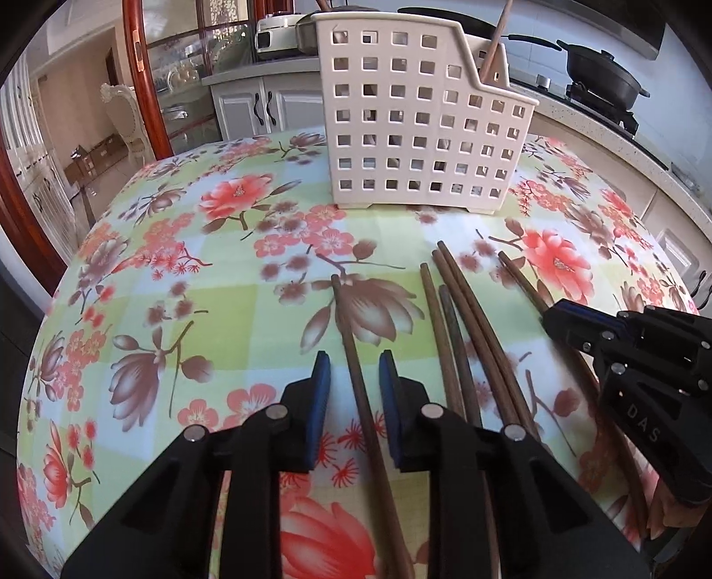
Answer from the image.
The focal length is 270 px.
Which sits closer to the camera, the cloth @ (x=178, y=290) or the point at (x=562, y=405), in this frame?

point at (x=562, y=405)

I'd like to know the distance between the basket @ (x=423, y=120) and the point at (x=386, y=318). Give it in inches. Leave out the unit.

5.1

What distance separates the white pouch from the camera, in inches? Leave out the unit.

no white pouch in this image

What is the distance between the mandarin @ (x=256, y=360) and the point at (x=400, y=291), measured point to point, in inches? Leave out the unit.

not in this picture

What's the camera depth reading for the point at (x=313, y=182), in inches? Leave out the unit.

9.4

